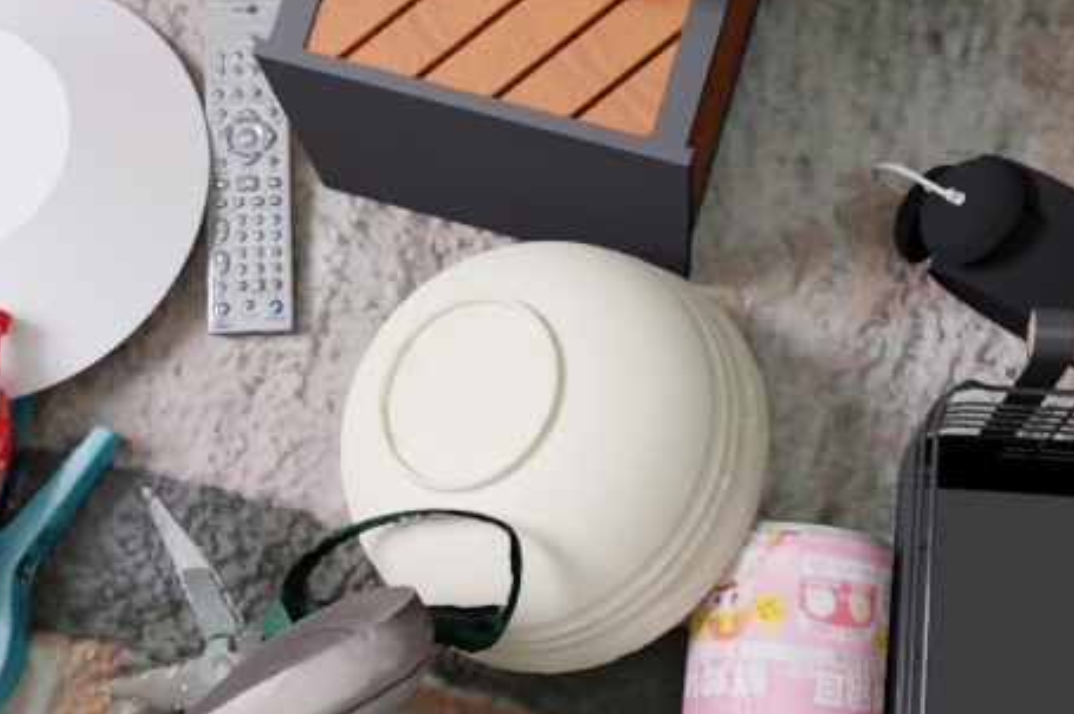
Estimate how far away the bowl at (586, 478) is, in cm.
71.8
